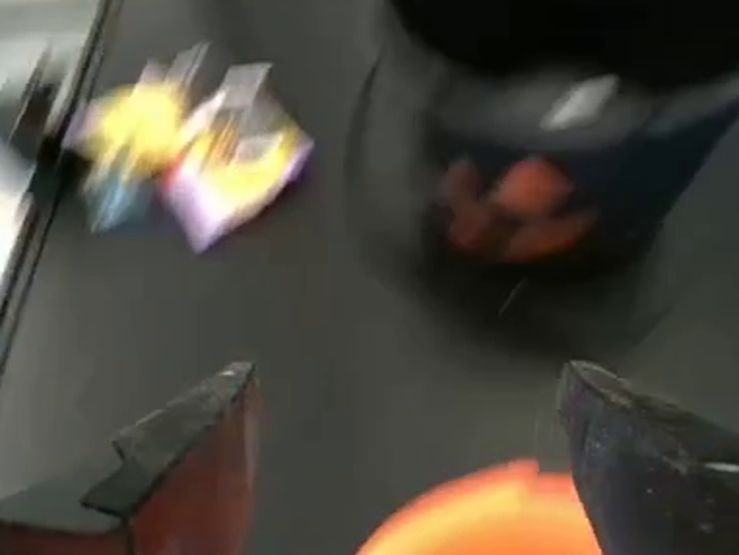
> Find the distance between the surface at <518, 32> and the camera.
15.2 in or so.
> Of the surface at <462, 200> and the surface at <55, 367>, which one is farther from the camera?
The surface at <55, 367> is further.
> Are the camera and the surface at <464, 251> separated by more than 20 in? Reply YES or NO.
NO.
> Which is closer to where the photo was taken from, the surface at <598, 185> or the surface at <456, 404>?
The surface at <598, 185> is closer.
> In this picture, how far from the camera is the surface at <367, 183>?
15.8 in.
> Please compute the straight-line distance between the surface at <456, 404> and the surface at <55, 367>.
~9.3 in
